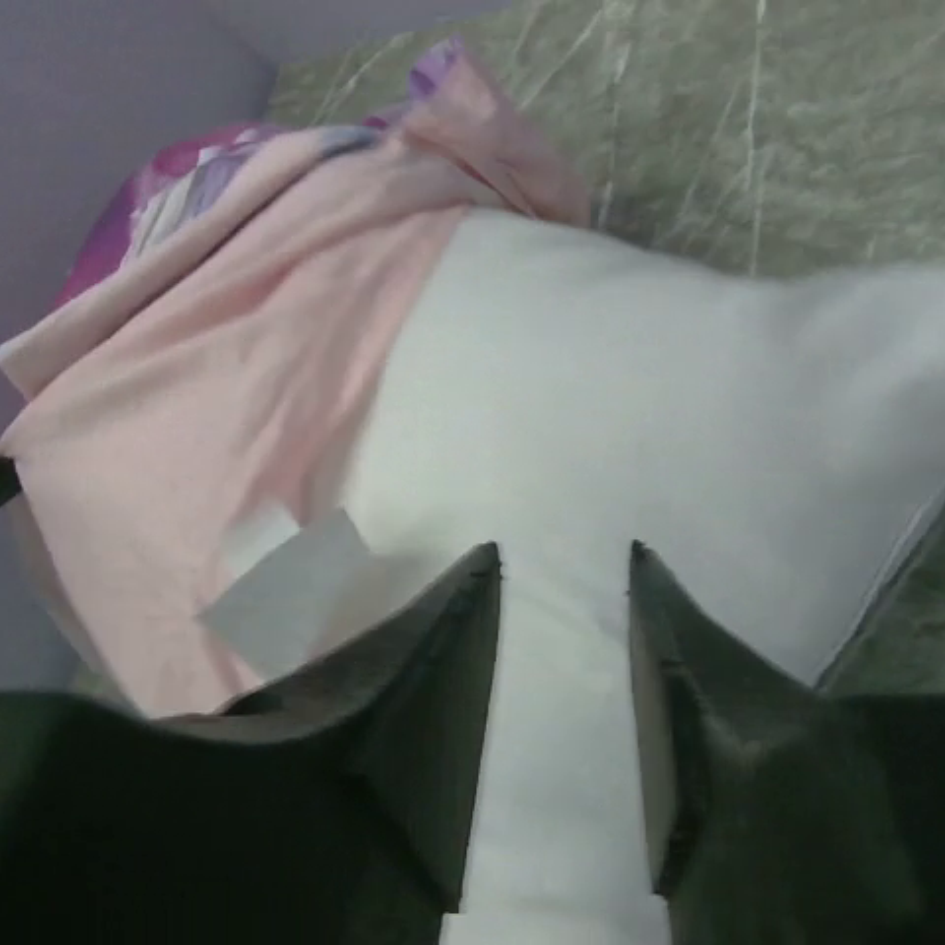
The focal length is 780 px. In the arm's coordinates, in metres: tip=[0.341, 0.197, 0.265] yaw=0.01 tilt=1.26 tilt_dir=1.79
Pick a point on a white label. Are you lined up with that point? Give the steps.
White label: at (284, 581)
Spot straight below the gripper: (883, 656)
Gap right in the image ≈ -0.146 m
Gap up in the image ≈ 0.015 m
Image right, in the arm's axes = (cos(yaw), sin(yaw)) = (cos(0.01), sin(0.01)) = (1.000, 0.010)
Image up, in the arm's axes = (-sin(yaw), cos(yaw)) = (-0.010, 1.000)
Move = gap right · image right + gap up · image up = -0.146 · (1.000, 0.010) + 0.015 · (-0.010, 1.000) = (-0.146, 0.014) m
Goal = tip + move = (0.341, 0.197) + (-0.146, 0.014) = (0.195, 0.211) m
Length of the move = √((-0.146)² + 0.014²) = 0.147 m
Lined up (within 0.02 m)? 0.147 ≥ 0.02, so no
